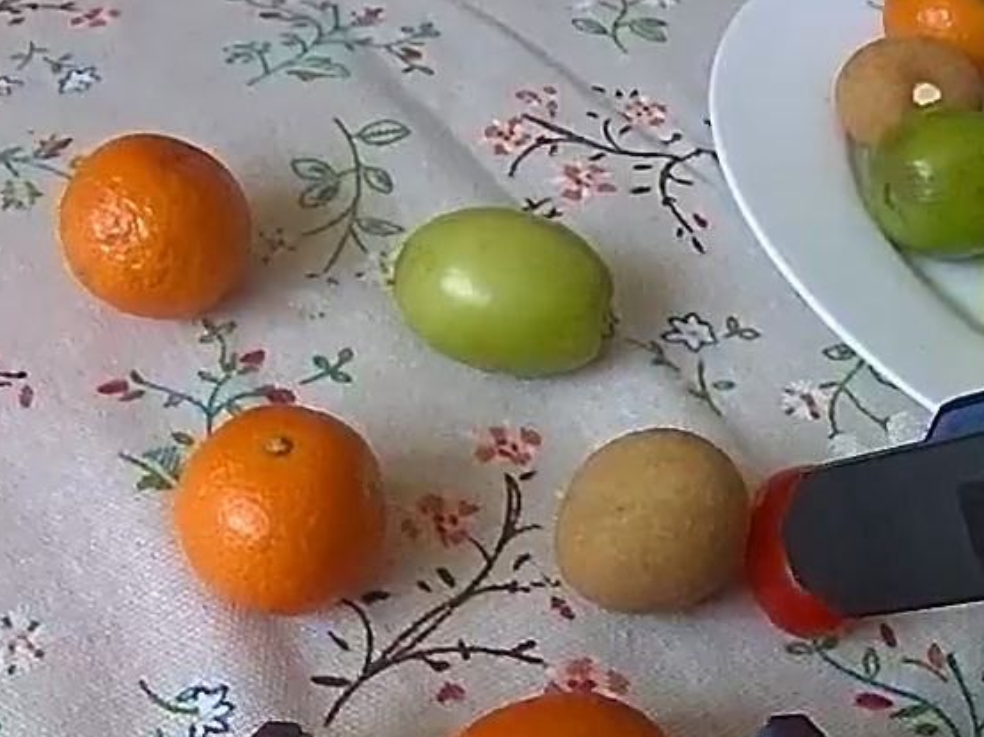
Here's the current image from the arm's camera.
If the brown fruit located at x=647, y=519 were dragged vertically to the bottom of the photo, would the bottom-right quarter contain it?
yes
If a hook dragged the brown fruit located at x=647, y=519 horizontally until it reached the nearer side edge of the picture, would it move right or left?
right
